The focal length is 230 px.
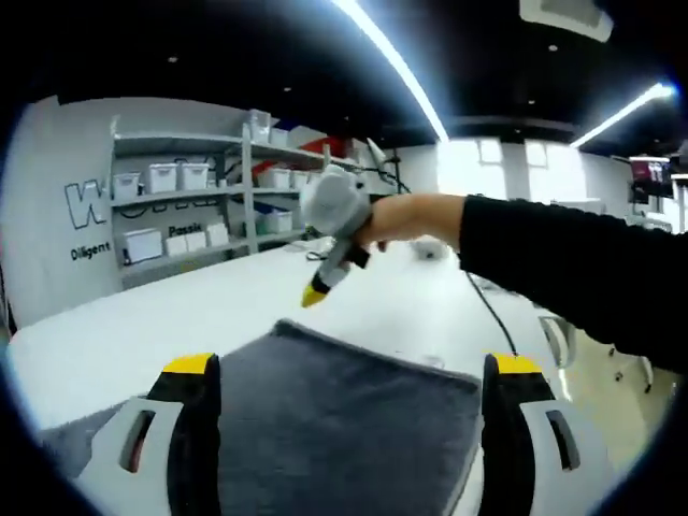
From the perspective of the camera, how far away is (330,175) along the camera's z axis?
0.224 m

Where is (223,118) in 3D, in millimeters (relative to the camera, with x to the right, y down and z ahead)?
(-1689, -1872, 2333)

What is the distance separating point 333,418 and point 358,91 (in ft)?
12.147

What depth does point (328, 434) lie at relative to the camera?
171 millimetres

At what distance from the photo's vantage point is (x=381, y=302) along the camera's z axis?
491 mm

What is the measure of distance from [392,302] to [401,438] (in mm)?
333

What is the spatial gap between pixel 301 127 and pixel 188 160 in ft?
7.811

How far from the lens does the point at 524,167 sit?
3921mm

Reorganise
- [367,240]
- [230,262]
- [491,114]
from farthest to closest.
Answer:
1. [491,114]
2. [230,262]
3. [367,240]

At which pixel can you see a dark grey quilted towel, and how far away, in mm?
[344, 419], 191 mm

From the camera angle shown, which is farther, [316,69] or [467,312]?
[316,69]

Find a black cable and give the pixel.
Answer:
(495, 314)

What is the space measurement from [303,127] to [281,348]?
14.498 feet

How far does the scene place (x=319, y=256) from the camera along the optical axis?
0.950 meters

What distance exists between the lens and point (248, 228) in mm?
2278

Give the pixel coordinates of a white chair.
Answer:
(554, 344)

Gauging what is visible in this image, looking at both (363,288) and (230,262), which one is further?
(230,262)

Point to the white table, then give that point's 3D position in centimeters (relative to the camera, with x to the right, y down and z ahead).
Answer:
(162,327), at (-40.6, 15.4, 36.1)

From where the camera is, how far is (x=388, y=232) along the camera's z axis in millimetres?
264

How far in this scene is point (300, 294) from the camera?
56.9 centimetres

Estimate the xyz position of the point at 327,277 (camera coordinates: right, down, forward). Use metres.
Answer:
(-0.027, 0.027, 0.296)
